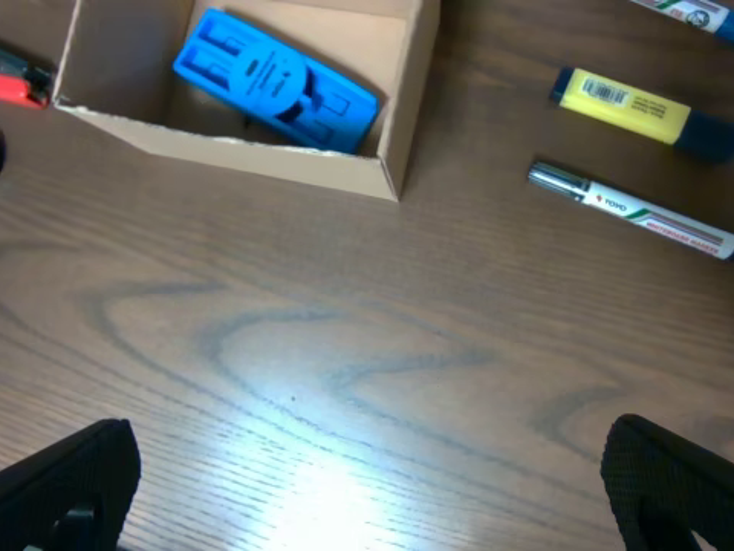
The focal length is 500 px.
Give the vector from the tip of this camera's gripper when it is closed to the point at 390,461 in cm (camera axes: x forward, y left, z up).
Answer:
(23.6, -1.6, -9.0)

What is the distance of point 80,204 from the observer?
373 millimetres

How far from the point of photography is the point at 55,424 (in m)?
0.365

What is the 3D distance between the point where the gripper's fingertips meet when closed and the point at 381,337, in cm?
24.3

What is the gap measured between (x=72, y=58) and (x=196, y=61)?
3.30 inches

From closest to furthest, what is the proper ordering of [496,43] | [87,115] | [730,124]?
[87,115] → [730,124] → [496,43]

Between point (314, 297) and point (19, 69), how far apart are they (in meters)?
0.284

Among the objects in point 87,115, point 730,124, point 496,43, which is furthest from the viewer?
point 496,43

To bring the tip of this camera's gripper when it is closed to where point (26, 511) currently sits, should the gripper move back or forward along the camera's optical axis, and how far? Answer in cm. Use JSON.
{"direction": "back", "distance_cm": 2.6}

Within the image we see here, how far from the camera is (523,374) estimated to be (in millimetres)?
324

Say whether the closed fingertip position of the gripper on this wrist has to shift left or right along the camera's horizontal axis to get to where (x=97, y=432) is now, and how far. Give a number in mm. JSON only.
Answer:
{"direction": "left", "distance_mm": 46}

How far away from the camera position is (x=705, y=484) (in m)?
0.068

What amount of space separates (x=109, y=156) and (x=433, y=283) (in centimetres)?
26.1

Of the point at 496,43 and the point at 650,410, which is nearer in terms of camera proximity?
the point at 650,410

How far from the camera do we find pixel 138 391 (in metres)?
0.358

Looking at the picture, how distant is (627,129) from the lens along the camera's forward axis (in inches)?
12.78

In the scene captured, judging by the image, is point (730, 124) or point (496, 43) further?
point (496, 43)

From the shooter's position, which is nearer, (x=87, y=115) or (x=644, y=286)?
(x=87, y=115)

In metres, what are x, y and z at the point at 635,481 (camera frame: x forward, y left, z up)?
(0.083, -0.045, -0.035)

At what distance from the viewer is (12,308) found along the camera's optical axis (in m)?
0.375

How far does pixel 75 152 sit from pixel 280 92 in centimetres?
17.6

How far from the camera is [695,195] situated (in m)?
0.317

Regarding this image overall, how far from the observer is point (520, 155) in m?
0.333

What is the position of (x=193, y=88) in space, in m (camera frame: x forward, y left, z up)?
(0.367, 0.130, 0.140)

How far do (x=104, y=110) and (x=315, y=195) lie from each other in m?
0.142

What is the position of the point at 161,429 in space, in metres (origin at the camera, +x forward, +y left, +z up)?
(0.353, 0.147, -0.110)

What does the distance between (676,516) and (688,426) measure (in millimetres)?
289
